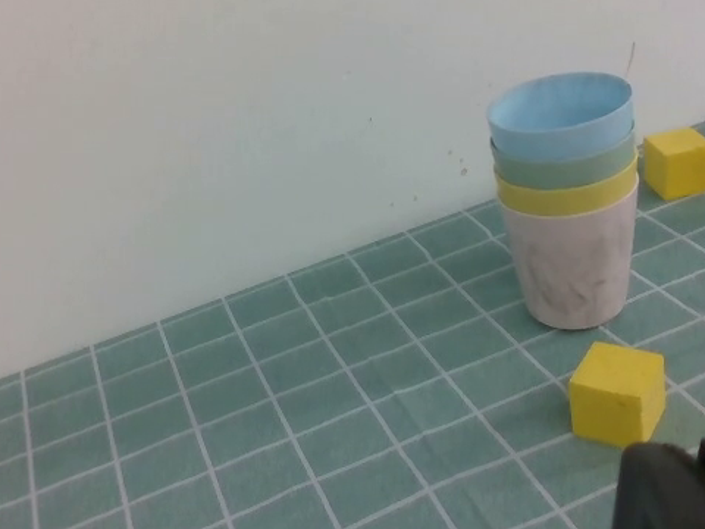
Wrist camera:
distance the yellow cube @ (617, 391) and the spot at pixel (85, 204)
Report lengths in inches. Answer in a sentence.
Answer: Measured in 3D, the distance from the yellow cube @ (617, 391) to the spot at pixel (85, 204) is 14.1 inches.
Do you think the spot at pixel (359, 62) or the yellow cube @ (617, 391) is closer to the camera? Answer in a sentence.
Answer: Checking the spot at pixel (359, 62) against the yellow cube @ (617, 391), the one with less depth is the yellow cube @ (617, 391).
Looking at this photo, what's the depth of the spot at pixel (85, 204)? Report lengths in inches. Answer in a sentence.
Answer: In this image, the depth of the spot at pixel (85, 204) is roughly 23.3 inches.
